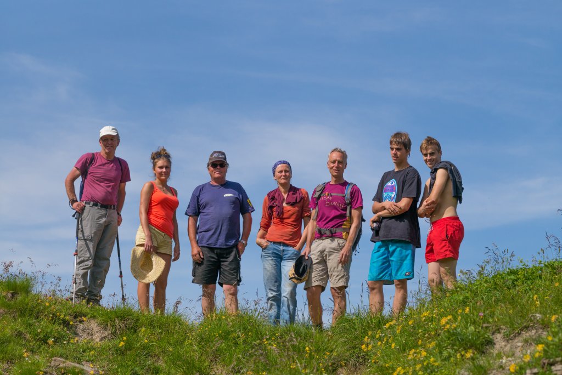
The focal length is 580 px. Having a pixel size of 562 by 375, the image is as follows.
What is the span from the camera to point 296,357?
7996 mm

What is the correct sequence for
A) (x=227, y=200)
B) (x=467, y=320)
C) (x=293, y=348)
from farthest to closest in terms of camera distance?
(x=227, y=200) → (x=293, y=348) → (x=467, y=320)

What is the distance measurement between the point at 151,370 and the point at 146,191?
3018mm

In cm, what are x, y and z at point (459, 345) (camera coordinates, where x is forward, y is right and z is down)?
(675, 206, 182)

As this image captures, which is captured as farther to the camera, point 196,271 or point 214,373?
point 196,271

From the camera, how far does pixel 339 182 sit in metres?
9.22

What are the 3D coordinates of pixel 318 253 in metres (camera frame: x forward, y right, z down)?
(8.97, 0.57, 1.01)

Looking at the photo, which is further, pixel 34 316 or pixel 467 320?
pixel 34 316

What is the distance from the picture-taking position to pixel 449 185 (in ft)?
27.1

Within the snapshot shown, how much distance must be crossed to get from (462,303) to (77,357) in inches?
220

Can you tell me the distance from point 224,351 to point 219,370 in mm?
292

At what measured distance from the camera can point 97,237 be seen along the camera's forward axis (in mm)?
10023

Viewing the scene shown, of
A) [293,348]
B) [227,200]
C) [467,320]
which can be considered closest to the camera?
[467,320]

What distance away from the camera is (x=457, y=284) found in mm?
8039

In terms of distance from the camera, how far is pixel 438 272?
8.20m

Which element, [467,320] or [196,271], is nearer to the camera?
[467,320]

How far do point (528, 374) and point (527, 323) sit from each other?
1019 mm

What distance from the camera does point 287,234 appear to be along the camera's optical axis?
30.9 ft

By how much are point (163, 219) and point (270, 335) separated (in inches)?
108

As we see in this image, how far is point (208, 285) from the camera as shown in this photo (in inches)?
375

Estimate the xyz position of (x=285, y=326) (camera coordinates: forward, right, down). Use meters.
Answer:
(8.88, 0.07, 2.11)

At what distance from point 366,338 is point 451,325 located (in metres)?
1.52

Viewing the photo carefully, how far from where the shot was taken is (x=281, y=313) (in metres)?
9.20
